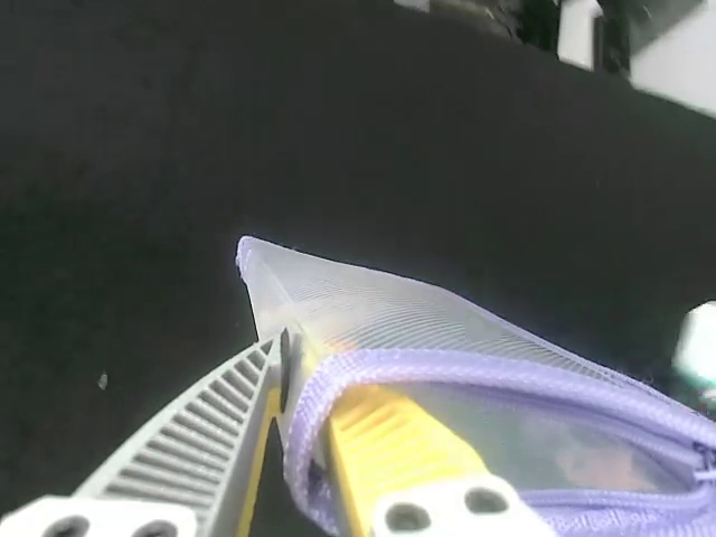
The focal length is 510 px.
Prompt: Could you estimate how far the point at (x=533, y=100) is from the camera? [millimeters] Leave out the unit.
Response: 392

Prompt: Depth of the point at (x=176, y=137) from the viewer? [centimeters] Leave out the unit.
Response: 34

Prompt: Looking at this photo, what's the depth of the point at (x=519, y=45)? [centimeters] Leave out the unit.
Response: 40

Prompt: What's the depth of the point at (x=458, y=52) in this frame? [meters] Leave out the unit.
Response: 0.39

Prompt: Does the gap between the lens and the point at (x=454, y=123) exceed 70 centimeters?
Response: Nope.

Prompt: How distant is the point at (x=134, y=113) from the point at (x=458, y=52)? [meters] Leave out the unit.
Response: 0.24

